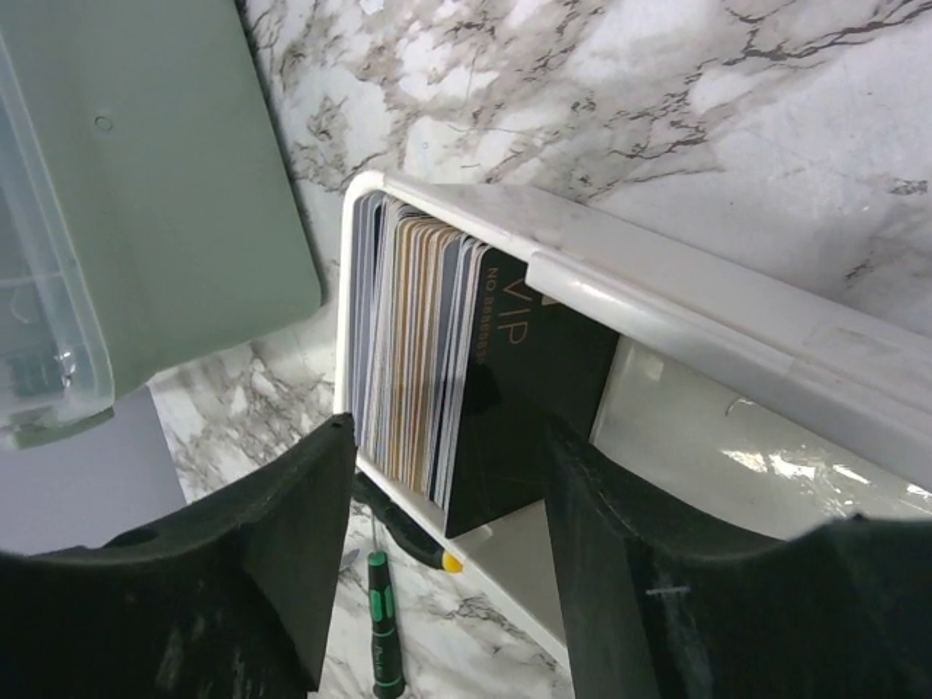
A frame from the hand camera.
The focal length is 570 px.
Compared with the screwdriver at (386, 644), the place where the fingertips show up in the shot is higher.
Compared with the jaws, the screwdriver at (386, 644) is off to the left.
